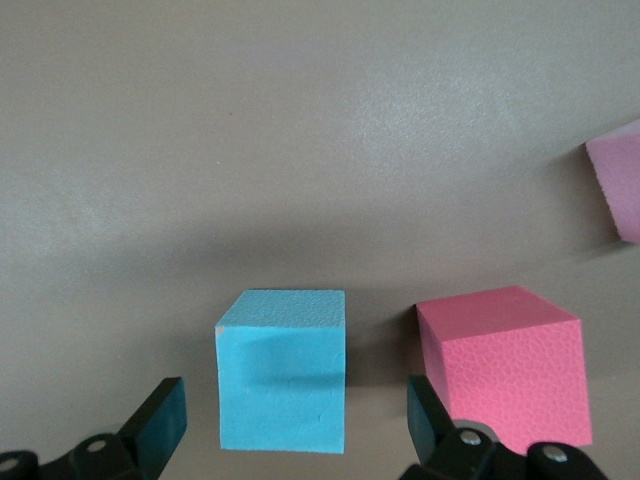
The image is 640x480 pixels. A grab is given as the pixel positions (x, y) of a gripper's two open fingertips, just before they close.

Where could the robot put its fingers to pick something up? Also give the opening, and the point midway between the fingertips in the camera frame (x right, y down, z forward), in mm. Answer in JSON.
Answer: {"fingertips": [[214, 359], [366, 362]], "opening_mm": 80, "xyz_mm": [-17, 62, 202]}

